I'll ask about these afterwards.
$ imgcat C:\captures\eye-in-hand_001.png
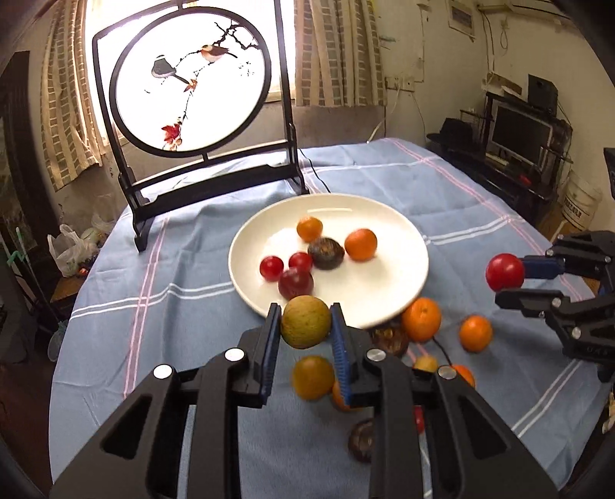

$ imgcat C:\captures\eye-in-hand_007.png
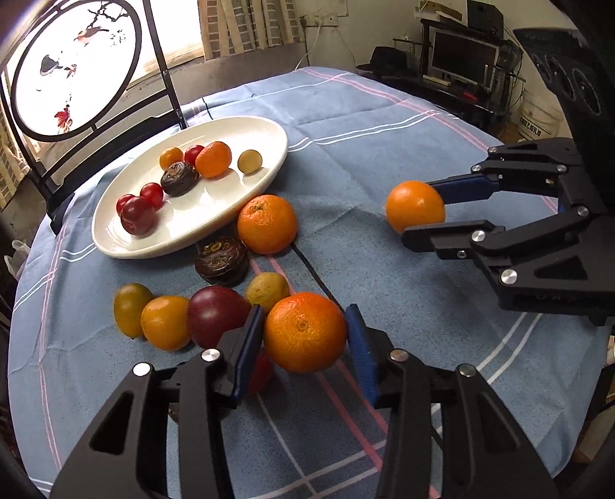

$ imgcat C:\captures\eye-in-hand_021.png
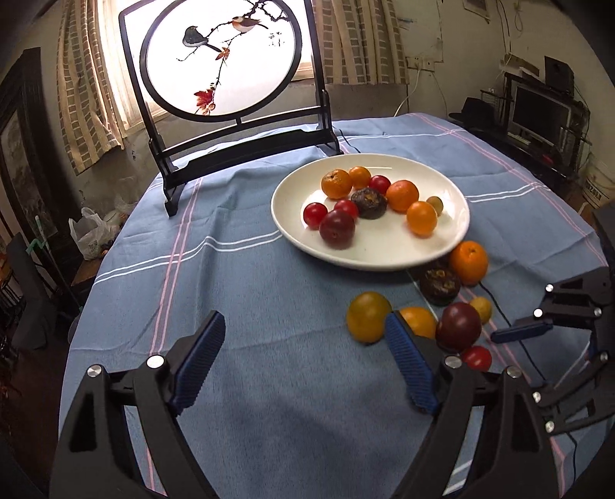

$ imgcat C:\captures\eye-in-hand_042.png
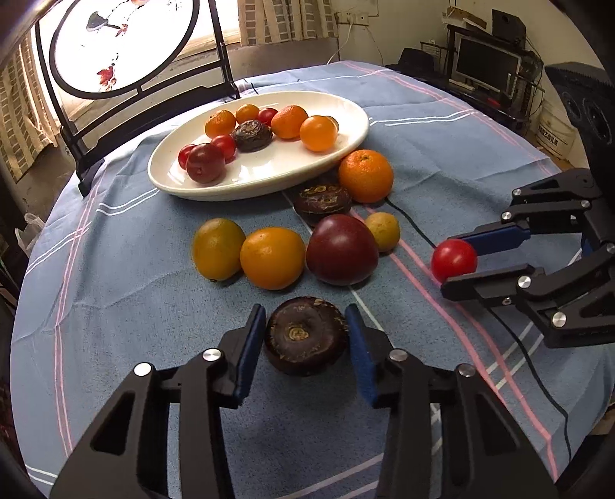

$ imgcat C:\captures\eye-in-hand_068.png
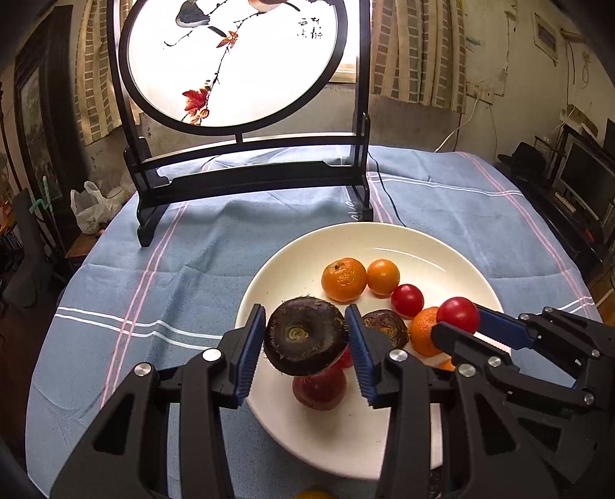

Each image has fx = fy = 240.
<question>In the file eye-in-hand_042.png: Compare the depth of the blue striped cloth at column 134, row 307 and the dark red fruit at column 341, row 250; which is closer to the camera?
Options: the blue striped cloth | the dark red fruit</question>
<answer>the dark red fruit</answer>
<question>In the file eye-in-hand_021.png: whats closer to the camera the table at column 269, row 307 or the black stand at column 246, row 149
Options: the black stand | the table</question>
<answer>the table</answer>
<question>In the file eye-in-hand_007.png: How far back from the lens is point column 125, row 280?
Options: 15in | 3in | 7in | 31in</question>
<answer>7in</answer>
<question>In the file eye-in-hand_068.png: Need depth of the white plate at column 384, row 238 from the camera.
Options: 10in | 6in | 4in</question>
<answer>10in</answer>
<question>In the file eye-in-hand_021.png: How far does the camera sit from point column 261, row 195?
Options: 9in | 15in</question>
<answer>15in</answer>
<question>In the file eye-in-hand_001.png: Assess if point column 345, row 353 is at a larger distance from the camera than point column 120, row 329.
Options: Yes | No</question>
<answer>No</answer>
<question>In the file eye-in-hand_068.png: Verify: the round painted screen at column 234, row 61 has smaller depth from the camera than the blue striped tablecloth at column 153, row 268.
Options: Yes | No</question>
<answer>Yes</answer>
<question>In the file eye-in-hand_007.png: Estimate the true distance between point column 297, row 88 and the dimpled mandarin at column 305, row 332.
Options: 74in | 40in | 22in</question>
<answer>22in</answer>
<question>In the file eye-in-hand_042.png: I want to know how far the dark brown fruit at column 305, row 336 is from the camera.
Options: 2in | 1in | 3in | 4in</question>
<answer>4in</answer>
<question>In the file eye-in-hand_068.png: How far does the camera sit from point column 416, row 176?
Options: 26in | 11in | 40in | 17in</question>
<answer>17in</answer>
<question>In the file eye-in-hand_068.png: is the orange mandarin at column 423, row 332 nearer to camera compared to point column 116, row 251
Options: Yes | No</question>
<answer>Yes</answer>
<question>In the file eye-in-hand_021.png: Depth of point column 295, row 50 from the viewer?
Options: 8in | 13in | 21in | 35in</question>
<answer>13in</answer>
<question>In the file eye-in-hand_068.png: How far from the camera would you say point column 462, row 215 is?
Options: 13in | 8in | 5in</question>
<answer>13in</answer>
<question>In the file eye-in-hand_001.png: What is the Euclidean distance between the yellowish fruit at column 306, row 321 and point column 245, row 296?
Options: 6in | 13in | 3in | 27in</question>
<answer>6in</answer>
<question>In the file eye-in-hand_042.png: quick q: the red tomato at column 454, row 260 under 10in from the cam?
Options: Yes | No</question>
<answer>Yes</answer>
